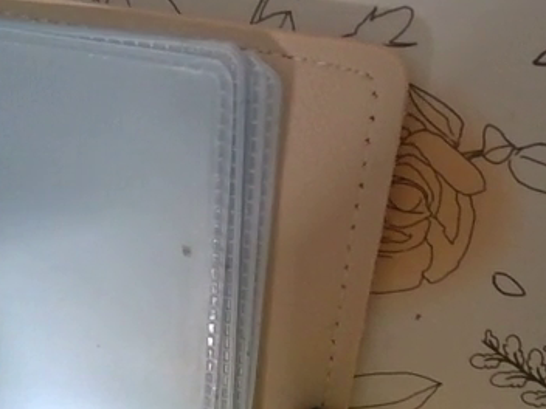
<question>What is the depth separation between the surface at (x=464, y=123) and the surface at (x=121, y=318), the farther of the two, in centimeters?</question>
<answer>2.0 cm.</answer>
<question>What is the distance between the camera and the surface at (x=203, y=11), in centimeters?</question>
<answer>8.3 cm.</answer>
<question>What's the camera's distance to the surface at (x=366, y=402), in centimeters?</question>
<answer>9.1 cm.</answer>
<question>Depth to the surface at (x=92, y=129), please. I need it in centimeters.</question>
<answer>8.8 cm.</answer>
